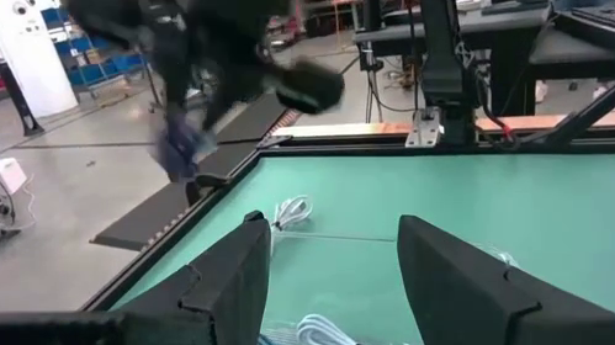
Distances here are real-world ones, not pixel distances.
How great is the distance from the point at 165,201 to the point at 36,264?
80.6 cm

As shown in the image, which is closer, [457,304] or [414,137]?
[457,304]

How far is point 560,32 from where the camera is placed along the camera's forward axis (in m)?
0.983

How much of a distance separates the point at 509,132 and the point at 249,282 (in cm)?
64.0

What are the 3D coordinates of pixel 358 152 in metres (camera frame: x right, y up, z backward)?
(0.090, 0.037, -0.720)

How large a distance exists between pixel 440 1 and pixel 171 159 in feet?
1.429

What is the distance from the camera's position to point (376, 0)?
3.342 ft

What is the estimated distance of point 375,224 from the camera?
0.530 m

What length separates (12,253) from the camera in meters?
2.428

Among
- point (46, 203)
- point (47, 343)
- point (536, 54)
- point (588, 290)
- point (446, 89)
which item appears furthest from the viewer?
point (46, 203)

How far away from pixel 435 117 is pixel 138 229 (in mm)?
2146

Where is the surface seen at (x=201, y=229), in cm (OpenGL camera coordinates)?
(-15.9, -8.6, -59.7)

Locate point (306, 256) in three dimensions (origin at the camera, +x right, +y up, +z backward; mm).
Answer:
(-2, -104, -498)

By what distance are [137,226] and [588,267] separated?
2440 mm

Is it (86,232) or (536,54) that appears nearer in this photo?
(536,54)

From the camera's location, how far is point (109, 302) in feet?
1.570

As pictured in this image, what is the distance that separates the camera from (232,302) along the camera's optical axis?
0.215 ft

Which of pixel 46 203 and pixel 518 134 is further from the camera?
pixel 46 203

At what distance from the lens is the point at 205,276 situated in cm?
6.8

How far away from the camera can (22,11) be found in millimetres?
4753

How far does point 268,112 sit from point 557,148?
11.099 feet

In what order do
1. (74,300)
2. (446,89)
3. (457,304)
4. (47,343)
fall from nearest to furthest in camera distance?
(47,343) < (457,304) < (446,89) < (74,300)

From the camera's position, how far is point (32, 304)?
192.5 cm
